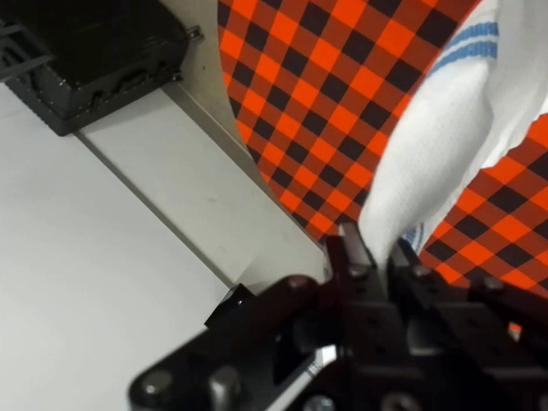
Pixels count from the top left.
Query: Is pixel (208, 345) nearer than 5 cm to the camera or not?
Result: no
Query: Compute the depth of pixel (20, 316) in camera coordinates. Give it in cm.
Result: approx. 123.5 cm
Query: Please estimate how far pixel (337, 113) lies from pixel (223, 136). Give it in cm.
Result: approx. 127.8 cm
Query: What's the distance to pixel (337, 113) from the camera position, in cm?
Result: approx. 72.7 cm
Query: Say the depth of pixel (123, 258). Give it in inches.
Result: approx. 57.2 in
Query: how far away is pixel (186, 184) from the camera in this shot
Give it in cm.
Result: approx. 172.7 cm
